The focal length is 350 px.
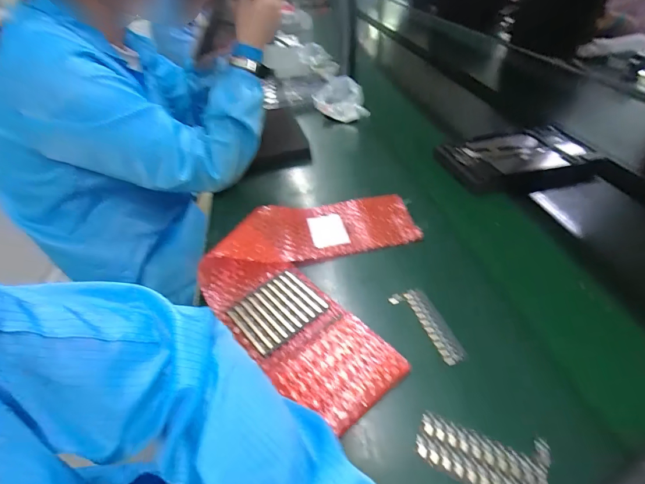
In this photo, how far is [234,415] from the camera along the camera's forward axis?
0.25 metres

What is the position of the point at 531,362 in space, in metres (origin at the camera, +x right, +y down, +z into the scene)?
(0.322, 0.186, 0.534)

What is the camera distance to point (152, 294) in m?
0.28

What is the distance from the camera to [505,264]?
1.775 ft

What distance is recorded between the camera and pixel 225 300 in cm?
44.3

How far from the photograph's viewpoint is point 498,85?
1.25 metres

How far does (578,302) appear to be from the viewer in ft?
1.70

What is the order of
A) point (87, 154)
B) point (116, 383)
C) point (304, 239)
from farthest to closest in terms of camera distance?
1. point (87, 154)
2. point (304, 239)
3. point (116, 383)

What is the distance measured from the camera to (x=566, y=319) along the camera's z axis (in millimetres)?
523

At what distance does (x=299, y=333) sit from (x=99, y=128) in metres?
0.44

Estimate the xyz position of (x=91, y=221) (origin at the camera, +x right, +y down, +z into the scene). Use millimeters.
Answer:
(-453, -39, 679)

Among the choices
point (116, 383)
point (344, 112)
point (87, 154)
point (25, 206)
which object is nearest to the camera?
point (116, 383)

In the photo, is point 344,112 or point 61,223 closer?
point 61,223

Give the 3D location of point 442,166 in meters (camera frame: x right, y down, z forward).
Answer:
(0.227, -0.143, 0.654)

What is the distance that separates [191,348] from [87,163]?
45.3 cm

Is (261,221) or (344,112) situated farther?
(344,112)

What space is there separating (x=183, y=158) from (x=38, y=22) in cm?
27.9

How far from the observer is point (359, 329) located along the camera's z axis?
0.39 m

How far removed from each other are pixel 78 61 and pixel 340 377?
21.55 inches

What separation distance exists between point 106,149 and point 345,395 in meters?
0.51

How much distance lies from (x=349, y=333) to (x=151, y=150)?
17.04 inches

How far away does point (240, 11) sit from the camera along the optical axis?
0.55 meters

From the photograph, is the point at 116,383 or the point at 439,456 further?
the point at 439,456
